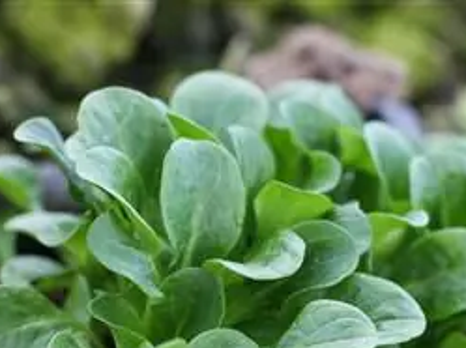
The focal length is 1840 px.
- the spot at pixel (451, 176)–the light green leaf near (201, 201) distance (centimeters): 9.4
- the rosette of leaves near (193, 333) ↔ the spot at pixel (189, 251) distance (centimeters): 2.2
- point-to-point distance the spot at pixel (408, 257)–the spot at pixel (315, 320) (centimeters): 6.7
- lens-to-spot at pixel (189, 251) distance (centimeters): 47.0
